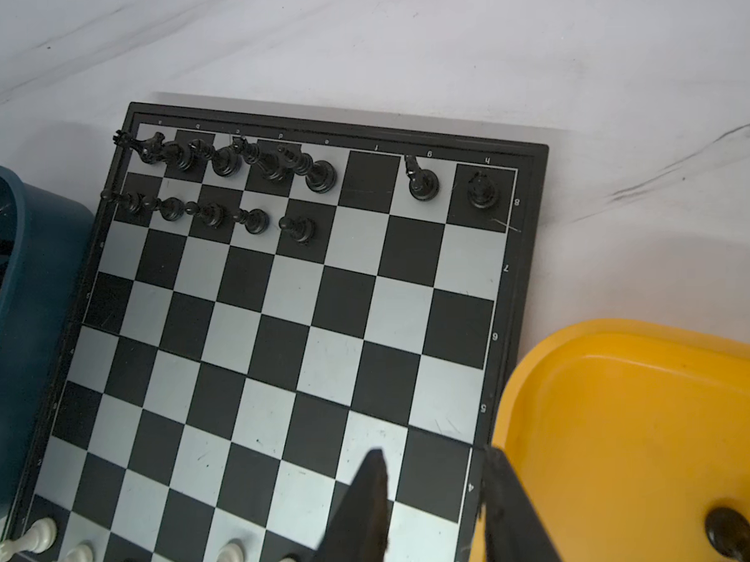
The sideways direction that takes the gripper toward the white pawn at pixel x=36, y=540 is left.
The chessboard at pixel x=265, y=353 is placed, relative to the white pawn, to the right in this shot.
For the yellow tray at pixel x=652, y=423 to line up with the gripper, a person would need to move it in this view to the left.
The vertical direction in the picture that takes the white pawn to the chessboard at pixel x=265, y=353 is up.
